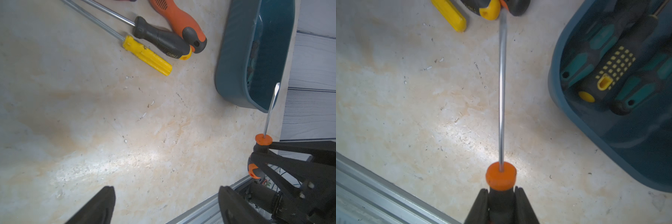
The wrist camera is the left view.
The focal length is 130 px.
The dark teal plastic storage box at (231, 67): how far in front of the fingers, along the direction the hand points? Report lengths in centimeters. No need to be exact. Tell me briefly. 17 cm or so.
Determine the lateral and vertical displacement of the end effector required to align it with the dark teal plastic storage box at (231, 67) in the gripper's own frame. Report lengths in centimeters. No need to be exact. Answer in a sentence. The move is 12 cm to the right and 6 cm up.
